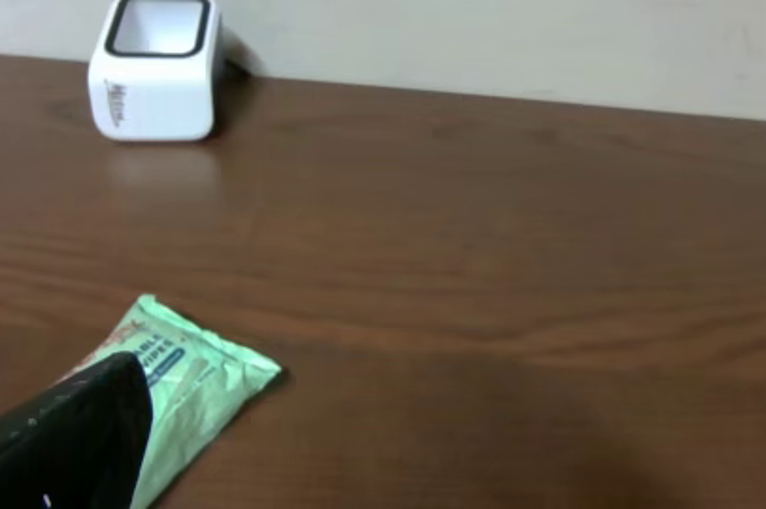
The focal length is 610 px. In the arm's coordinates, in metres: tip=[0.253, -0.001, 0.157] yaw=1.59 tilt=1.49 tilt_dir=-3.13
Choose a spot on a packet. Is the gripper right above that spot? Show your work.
Packet: at (204, 372)
Where the gripper would land: below the picture
Error right in the picture ≈ -0.099 m
Error up in the picture ≈ 0.121 m
Picture right, in the arm's axes = (cos(yaw), sin(yaw)) = (cos(1.59), sin(1.59)) = (-0.019, 1.000)
Picture up, in the arm's axes = (-sin(yaw), cos(yaw)) = (-1.000, -0.019)
Move = error right · picture right + error up · picture up = -0.099 · (-0.019, 1.000) + 0.121 · (-1.000, -0.019) = (-0.119, -0.101) m
Goal = tip + move = (0.253, -0.001) + (-0.119, -0.101) = (0.134, -0.102) m
Length of the move = √((-0.119)² + (-0.101)²) = 0.156 m
Lined up (within 0.02 m)? 0.156 ≥ 0.02, so no
